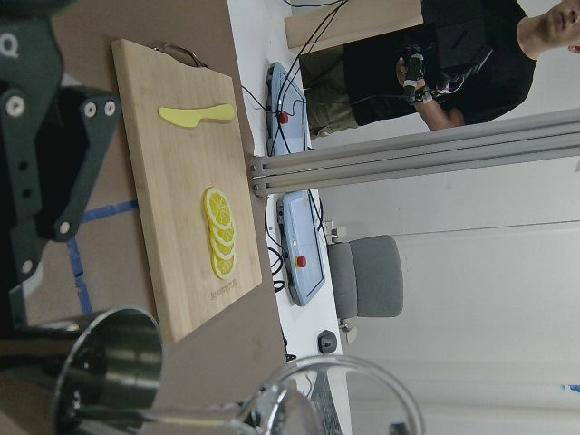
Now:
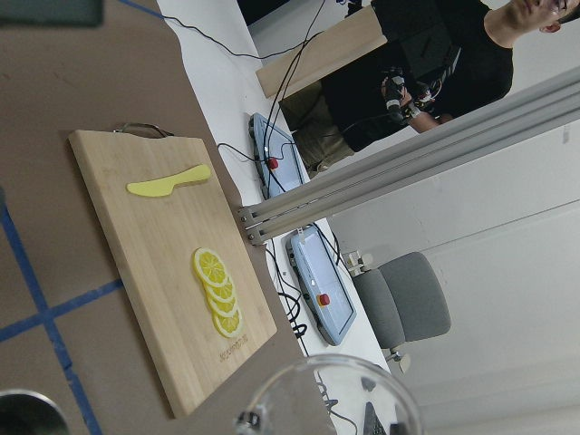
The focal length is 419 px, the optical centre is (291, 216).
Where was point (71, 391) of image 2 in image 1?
[78, 298]
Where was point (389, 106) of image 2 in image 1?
[405, 86]
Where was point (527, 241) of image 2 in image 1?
[492, 250]
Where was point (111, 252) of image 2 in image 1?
[132, 172]
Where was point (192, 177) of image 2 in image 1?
[217, 115]
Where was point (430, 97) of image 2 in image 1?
[448, 90]
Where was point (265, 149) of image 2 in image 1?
[279, 101]
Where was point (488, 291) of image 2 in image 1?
[443, 287]
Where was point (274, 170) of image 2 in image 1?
[282, 125]
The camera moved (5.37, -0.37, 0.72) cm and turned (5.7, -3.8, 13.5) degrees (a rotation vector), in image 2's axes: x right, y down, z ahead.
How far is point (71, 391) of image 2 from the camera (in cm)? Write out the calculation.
Match in image 1: (78, 298)
Lens distortion: small
With the camera's turn undone = (78, 298) rotated by (-5.7, 3.8, -13.5) degrees = (135, 384)
Disparity in x = 135 - 71 = 64 px
Pixels from centre = 135 - 291 = -156 px
Depth = (focal length * move right - pixels from centre * move ahead) / disparity = (419 * 5.37 - (-156) * 0.72) / 64 = (2250.03 - (-112.32)) / 64 = 2362.35 / 64 = 36.9 cm
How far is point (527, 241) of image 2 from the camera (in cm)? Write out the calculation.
Match in image 1: (492, 250)
Lens distortion: small
With the camera's turn undone = (492, 250) rotated by (-5.7, 3.8, -13.5) degrees = (536, 240)
Disparity in x = 536 - 527 = 9 px, too small to triangulate
Depth: about 230.6 cm
